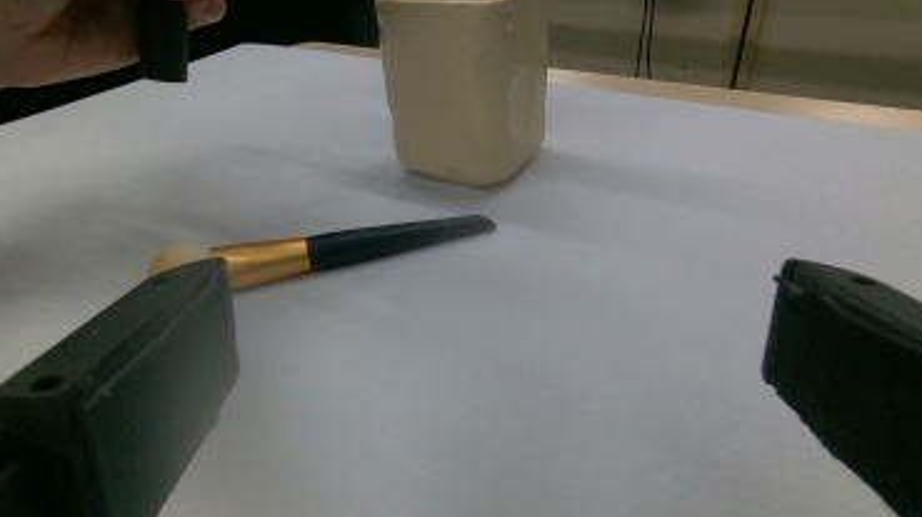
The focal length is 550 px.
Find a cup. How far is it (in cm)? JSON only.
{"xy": [463, 41], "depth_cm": 27.7}
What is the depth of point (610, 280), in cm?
25.2
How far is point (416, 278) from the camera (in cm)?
26.6
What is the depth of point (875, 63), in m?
1.22
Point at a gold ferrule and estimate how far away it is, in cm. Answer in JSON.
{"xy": [263, 260], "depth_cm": 26.3}
